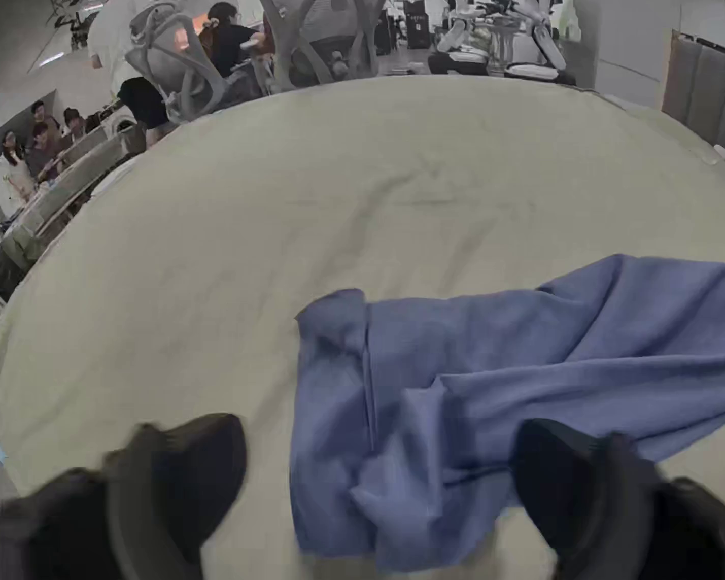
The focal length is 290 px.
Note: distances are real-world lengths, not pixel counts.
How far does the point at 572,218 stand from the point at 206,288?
0.322 m

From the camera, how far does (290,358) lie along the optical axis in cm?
16.5

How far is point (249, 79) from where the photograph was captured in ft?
4.035

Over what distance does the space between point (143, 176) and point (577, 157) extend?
2.833ft

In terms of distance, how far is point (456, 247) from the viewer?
0.669 feet

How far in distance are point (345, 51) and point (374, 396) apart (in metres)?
1.215

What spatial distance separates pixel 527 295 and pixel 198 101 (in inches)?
66.90

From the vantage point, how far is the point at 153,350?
184 millimetres

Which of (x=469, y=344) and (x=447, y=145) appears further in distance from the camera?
(x=447, y=145)

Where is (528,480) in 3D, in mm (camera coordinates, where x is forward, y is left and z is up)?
(70, -53, -62)

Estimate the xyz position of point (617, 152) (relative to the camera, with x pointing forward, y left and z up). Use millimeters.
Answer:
(297, -393, 217)

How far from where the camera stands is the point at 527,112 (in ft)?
1.362

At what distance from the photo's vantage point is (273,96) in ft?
2.707

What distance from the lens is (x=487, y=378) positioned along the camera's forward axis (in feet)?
0.369

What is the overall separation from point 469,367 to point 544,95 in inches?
30.44

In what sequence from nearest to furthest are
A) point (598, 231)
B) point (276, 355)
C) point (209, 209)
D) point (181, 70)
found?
point (276, 355) → point (598, 231) → point (209, 209) → point (181, 70)

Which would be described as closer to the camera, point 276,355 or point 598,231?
point 276,355

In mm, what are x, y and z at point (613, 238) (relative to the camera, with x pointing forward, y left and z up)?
(188, -220, 46)

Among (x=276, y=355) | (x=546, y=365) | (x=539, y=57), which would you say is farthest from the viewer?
(x=539, y=57)

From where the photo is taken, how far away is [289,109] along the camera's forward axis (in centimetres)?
60.7

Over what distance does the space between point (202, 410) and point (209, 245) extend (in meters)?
0.166

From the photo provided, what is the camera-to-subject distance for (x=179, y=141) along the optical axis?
69.3cm

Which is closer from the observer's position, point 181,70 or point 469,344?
point 469,344
